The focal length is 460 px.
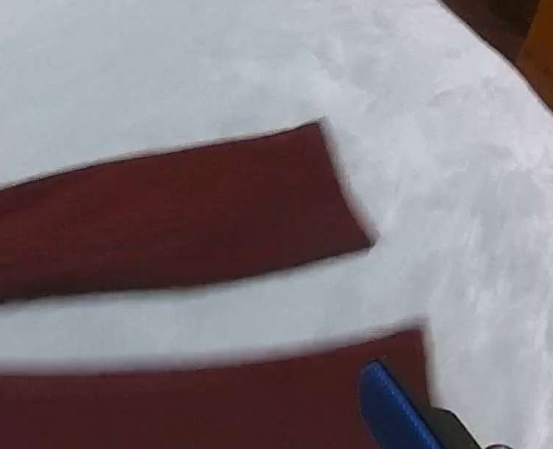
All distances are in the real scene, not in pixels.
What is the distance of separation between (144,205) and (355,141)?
20.4 centimetres

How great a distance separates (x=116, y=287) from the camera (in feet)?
1.002

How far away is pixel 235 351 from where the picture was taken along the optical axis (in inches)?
11.34

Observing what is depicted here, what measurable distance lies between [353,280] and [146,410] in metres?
0.171

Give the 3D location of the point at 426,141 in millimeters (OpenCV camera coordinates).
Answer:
(152, -81, 429)

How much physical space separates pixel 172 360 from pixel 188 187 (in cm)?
14.1

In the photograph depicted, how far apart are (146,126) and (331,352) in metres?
0.274

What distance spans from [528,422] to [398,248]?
6.72 inches

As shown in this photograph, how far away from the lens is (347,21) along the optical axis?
576 millimetres

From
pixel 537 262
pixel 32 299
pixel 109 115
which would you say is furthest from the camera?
pixel 109 115

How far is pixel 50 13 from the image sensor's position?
1.872 ft

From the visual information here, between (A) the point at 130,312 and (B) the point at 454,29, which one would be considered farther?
(B) the point at 454,29

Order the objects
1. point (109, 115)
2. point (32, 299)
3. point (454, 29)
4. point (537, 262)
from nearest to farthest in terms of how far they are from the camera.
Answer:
point (32, 299) → point (537, 262) → point (109, 115) → point (454, 29)

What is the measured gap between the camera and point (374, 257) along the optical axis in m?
0.341

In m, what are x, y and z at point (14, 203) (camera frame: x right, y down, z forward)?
(-0.206, -0.019, 0.315)

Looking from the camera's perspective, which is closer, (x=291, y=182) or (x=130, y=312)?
(x=130, y=312)

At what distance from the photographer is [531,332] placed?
0.310 m

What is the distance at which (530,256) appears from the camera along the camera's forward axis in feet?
1.157

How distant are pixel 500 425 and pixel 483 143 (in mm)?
282

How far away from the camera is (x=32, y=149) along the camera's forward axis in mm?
393

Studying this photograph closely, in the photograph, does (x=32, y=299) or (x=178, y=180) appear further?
(x=178, y=180)

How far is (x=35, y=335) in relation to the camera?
0.909 ft

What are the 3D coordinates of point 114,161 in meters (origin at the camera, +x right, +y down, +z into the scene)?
(-0.135, -0.054, 0.361)
